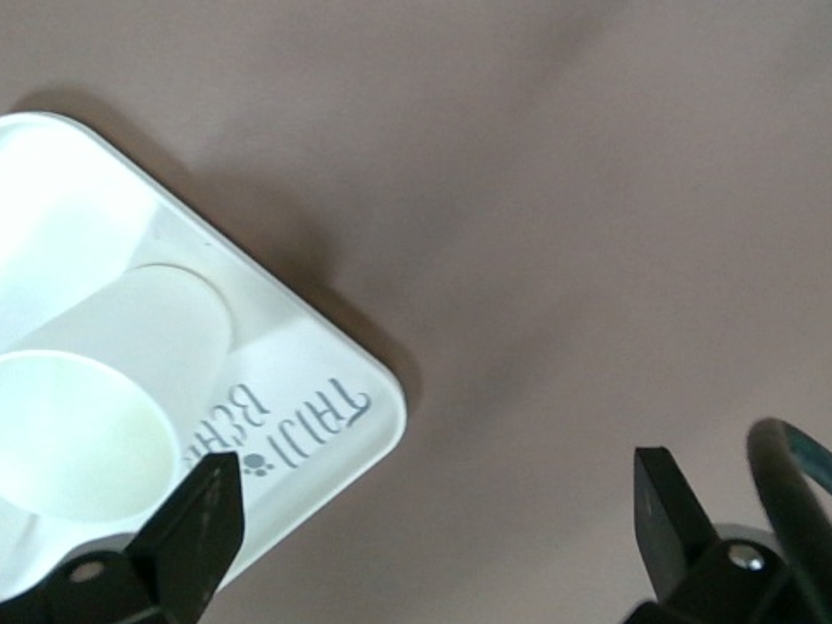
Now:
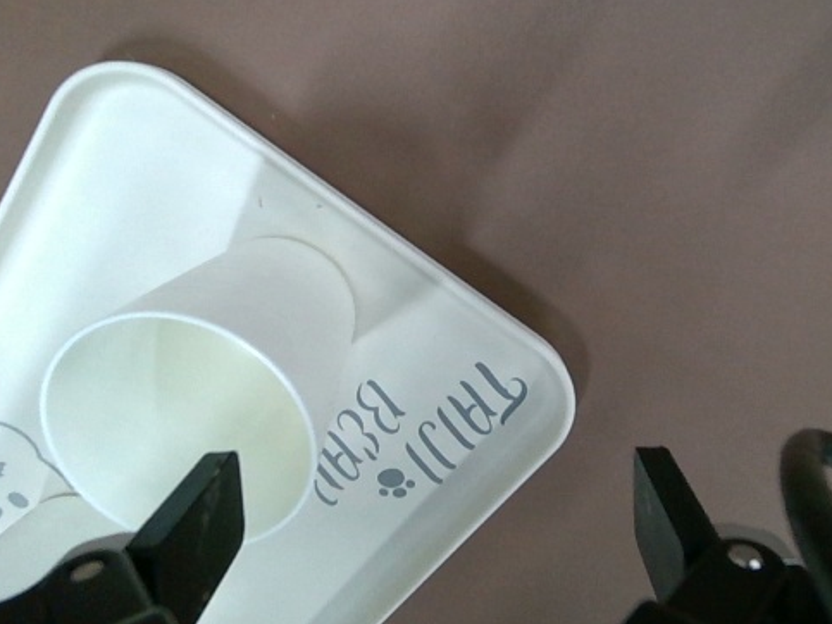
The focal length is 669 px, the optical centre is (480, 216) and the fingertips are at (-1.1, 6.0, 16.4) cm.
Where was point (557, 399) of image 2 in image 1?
[392, 412]
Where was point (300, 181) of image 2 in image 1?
[192, 224]
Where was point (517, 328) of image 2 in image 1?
[364, 356]
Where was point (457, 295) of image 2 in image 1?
[317, 327]
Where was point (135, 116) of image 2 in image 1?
[48, 157]
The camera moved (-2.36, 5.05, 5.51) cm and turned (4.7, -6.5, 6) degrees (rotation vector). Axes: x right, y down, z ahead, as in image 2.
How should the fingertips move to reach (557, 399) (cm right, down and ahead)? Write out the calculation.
Same point in image 1: (392, 412)
Lens distortion: small
Corrected for the turn = (392, 412) rotated by (-4.7, 6.5, -6) degrees = (491, 476)
Parallax in y = 476 - 399 = 77 px
Pixels from centre = 476 - 216 = 260 px
Depth = (focal length * move down - pixels from centre * move ahead) / parallax = (669 * 5.05 - 260 * 5.51) / 77 = (3378.45 - 1432.6) / 77 = 1945.85 / 77 = 25.3 cm
Right of the camera = (x - centre x) * depth / focal length = (557 - 480) * 25.3 / 669 = 2.9 cm
Down from the camera = (y - centre y) * depth / focal length = (399 - 216) * 25.3 / 669 = 6.9 cm
Offset = (right, down, depth) - fingertips = (2.9, 6.9, 25.3) - (-1.1, 6.0, 16.4) = (4.0, 0.9, 8.9) cm
Between the fingers? no
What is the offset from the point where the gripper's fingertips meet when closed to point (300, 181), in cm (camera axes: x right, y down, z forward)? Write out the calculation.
Same point in image 1: (192, 224)
Lens distortion: small
Corrected for the turn = (192, 224) rotated by (-4.7, 6.5, -6) degrees = (282, 303)
Parallax in y = 303 - 181 = 122 px
Pixels from centre = 303 - 216 = 87 px
Depth = (focal length * move down - pixels from centre * move ahead) / parallax = (669 * 5.05 - 87 * 5.51) / 122 = (3378.45 - 479.37) / 122 = 2899.08 / 122 = 23.8 cm
Right of the camera = (x - centre x) * depth / focal length = (300 - 480) * 23.8 / 669 = -6.4 cm
Down from the camera = (y - centre y) * depth / focal length = (181 - 216) * 23.8 / 669 = -1.2 cm
Offset = (right, down, depth) - fingertips = (-6.4, -1.2, 23.8) - (-1.1, 6.0, 16.4) = (-5.3, -7.2, 7.4) cm
Between the fingers? no
